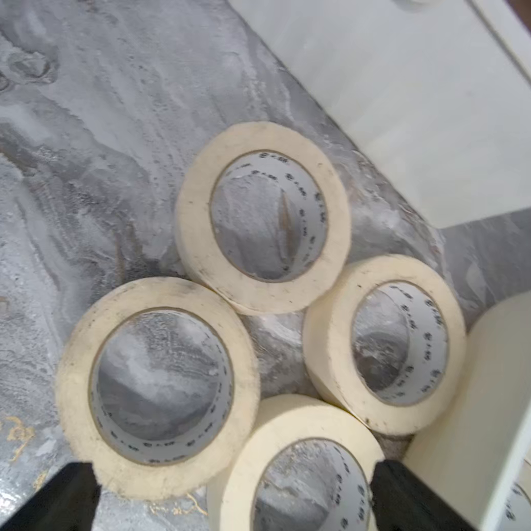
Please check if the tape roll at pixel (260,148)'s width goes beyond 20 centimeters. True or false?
false
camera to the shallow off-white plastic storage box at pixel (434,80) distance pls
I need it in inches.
7.6 inches
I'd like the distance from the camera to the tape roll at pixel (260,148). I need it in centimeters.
22.0 centimeters
